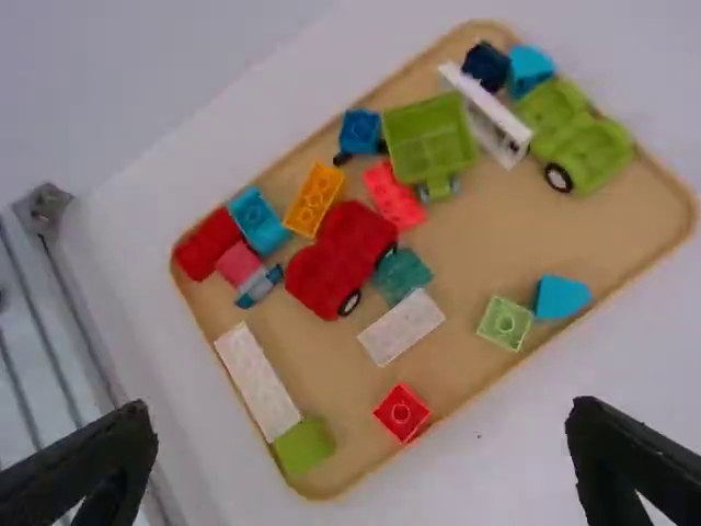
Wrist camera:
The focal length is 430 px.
**With x increasing rightward in the image, would sorting the list [the blue block at pixel (561, 296), the teal block at pixel (402, 273)] by descending x leave it unchanged?**
Yes.

**If a spotlight sweeping sideways lit the teal block at pixel (402, 273) first and then the blue block at pixel (561, 296), which way was it moving, left or right?**
Right.

